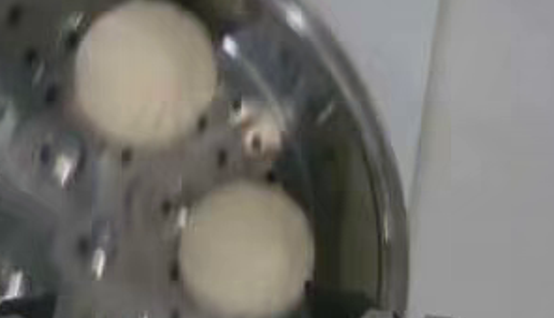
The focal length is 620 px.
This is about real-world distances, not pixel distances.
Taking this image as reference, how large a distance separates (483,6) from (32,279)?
0.495 m

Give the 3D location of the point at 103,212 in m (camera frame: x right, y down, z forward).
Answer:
(-0.093, 0.029, 0.323)

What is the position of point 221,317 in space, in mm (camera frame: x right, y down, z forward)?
(-31, 88, 344)

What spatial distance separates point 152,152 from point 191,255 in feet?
0.203

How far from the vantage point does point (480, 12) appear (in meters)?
0.624

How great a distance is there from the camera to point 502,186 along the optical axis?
0.553 metres

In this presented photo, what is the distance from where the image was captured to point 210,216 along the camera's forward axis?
327mm

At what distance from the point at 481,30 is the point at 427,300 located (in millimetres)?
253

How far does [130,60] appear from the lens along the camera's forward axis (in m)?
0.297

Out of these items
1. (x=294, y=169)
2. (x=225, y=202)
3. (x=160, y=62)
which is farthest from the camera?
(x=294, y=169)

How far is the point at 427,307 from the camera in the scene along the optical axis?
0.574 meters

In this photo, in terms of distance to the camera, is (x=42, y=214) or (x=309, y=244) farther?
(x=309, y=244)

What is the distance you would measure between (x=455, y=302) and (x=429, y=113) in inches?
7.17

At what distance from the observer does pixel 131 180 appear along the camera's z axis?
33.2 centimetres

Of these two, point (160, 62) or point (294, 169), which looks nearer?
point (160, 62)

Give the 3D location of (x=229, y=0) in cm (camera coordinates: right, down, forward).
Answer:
(-2.5, -8.2, 32.0)

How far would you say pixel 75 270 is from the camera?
31.2 cm

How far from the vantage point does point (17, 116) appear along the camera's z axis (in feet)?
0.999

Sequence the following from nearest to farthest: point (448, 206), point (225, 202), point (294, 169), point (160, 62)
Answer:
1. point (160, 62)
2. point (225, 202)
3. point (294, 169)
4. point (448, 206)

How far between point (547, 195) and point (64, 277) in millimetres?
379

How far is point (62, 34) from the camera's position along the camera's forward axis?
0.322 m

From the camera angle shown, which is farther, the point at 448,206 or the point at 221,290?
the point at 448,206

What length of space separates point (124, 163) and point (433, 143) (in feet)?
1.218
